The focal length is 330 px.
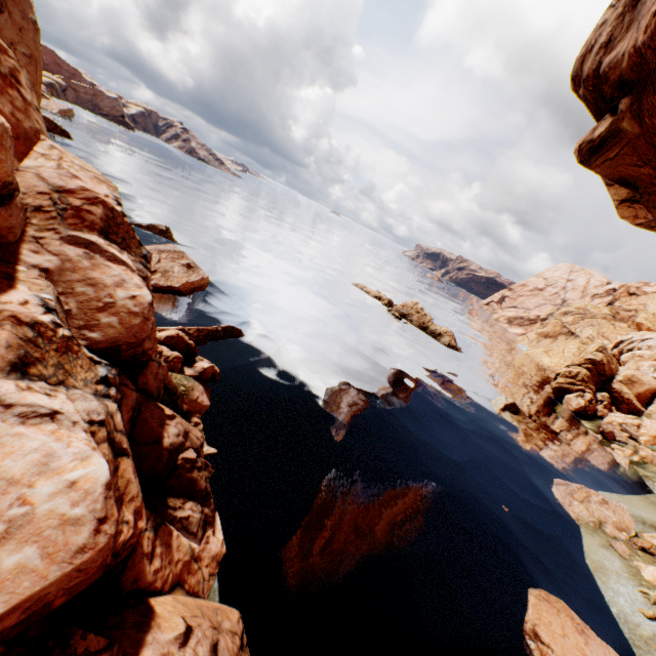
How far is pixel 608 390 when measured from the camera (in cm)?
3925

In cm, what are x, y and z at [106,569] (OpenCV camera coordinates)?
(-297, 323, 438)

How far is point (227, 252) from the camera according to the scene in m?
32.8

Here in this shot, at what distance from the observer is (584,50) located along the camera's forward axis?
70.1 ft

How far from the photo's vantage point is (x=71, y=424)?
4.22 meters

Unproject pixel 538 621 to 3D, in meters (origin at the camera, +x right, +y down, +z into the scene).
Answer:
(6.57, 9.16, 10.23)

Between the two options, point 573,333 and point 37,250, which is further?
point 573,333

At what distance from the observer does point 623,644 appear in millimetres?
11492

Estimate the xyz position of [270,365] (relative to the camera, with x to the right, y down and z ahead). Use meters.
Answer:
(-3.05, 1.97, 17.27)

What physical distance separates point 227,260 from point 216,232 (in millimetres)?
10262

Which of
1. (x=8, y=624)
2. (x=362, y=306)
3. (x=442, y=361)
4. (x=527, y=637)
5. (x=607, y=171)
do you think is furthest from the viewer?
(x=362, y=306)

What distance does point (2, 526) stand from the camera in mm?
3312

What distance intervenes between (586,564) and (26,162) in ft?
79.0

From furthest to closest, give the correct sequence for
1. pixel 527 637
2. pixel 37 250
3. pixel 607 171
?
pixel 607 171 > pixel 527 637 > pixel 37 250

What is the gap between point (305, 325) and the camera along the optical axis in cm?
2488

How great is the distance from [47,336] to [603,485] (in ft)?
105

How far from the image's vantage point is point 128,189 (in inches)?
1480

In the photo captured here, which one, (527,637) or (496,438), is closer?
(527,637)

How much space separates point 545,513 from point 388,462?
30.7ft

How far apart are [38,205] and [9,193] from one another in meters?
0.84

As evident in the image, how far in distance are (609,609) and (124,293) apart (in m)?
20.0

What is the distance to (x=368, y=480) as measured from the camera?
13008 mm

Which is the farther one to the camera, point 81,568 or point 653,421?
point 653,421
